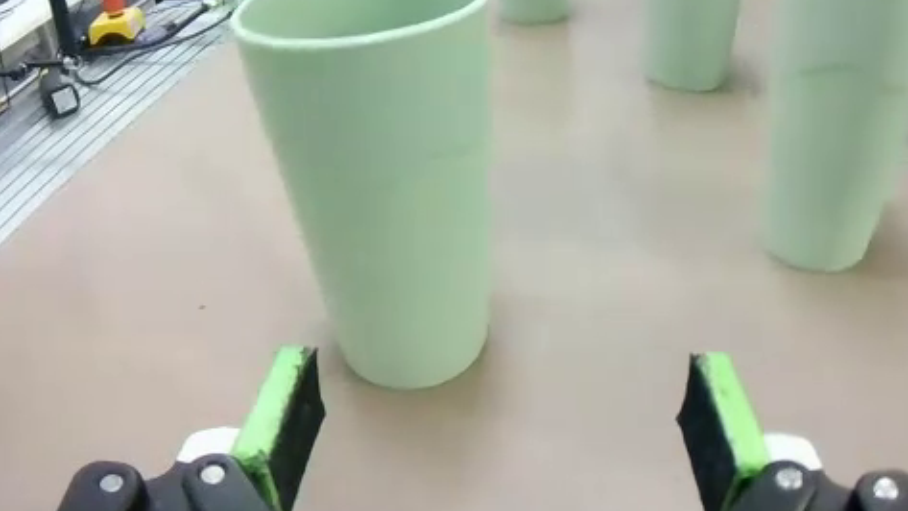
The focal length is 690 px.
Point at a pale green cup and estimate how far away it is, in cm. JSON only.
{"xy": [365, 58], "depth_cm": 19.6}
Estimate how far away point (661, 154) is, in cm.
43.7
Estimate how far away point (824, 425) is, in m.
0.246
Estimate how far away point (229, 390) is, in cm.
29.0
